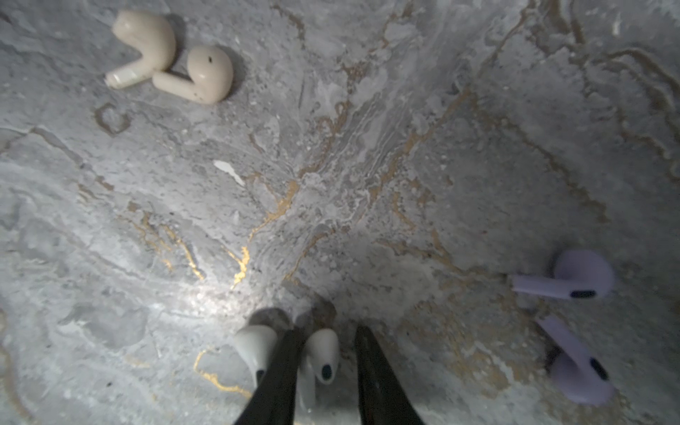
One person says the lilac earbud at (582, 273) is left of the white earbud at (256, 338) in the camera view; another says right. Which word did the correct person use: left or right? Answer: Right.
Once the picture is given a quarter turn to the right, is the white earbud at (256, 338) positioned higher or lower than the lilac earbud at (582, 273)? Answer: Higher.
